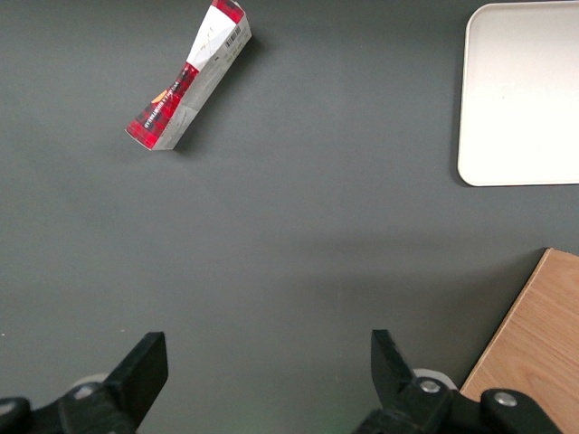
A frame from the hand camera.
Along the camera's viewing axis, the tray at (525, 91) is 535 millimeters out.
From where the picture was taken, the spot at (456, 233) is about 578 millimeters away.
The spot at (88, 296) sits 599 millimeters from the camera.
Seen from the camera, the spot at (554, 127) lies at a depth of 546 millimeters.
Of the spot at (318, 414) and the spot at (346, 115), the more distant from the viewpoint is the spot at (318, 414).
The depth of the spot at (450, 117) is 543 millimeters.
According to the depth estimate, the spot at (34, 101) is 536 millimeters from the camera.
